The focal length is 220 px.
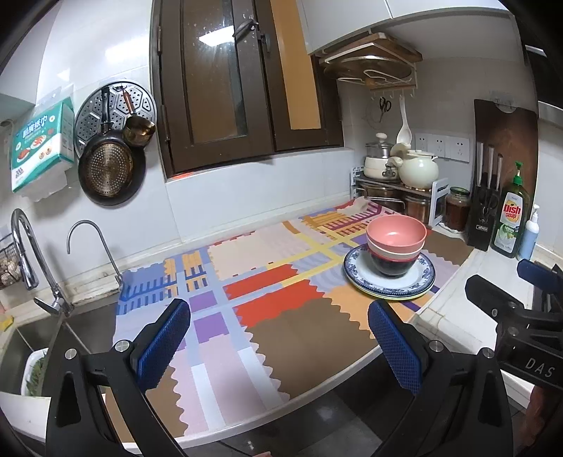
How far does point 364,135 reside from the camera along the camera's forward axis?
838mm

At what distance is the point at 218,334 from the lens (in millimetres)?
363

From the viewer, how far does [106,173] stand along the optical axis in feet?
1.434

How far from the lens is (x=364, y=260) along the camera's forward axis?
489 mm

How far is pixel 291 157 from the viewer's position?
2.424ft

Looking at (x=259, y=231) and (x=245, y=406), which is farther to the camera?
(x=259, y=231)

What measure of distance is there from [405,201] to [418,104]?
1.389 ft

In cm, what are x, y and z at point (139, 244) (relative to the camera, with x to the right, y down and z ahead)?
(-44.9, 1.6, 59.2)

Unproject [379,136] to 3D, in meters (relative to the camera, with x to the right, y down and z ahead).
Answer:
(0.401, -0.408, 0.725)

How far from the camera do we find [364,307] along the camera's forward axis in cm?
38.0

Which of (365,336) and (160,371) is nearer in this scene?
(160,371)

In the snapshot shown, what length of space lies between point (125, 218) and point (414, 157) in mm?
948

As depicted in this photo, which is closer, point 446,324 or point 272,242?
point 446,324

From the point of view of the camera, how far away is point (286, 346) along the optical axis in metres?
0.328

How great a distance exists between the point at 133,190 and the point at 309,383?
0.642m

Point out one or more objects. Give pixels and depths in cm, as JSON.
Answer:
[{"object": "colourful mat", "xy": [282, 302], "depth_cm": 42.7}]

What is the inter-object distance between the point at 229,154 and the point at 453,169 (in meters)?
0.825

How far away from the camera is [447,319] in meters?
0.295
